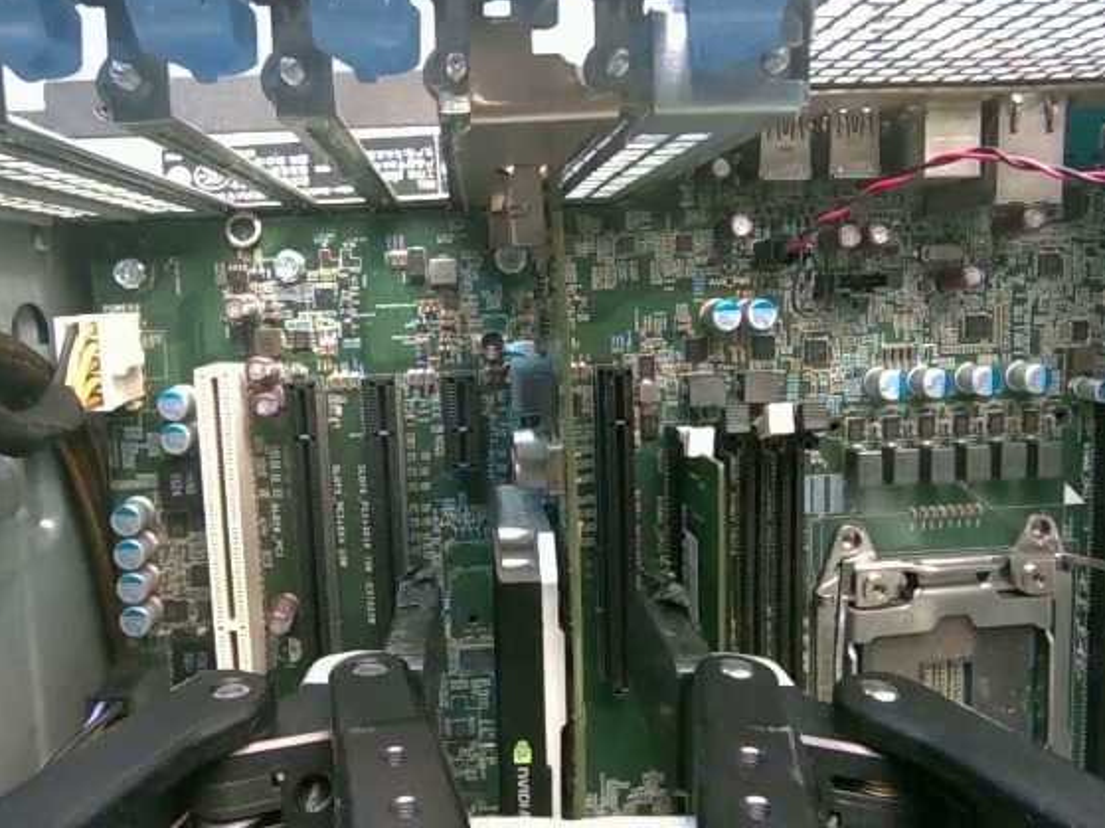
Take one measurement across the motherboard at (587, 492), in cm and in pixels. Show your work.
True size ≈ 27.2 cm
Endpoints: (118, 553), (1096, 428)
Size in the image = √((1096 − 118)² + (553 − 428)²) = 986 px
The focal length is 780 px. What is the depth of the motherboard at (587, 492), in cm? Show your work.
Depth = focal length × true size / size in the image = 780 × 27.2 / 986 = 21.5 cm
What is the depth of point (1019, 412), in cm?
21.7
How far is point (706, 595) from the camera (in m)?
0.19
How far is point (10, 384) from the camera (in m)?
0.16
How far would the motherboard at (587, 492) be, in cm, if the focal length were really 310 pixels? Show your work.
Depth = focal length × true size / size in the image = 310 × 27.2 / 986 = 8.6 cm
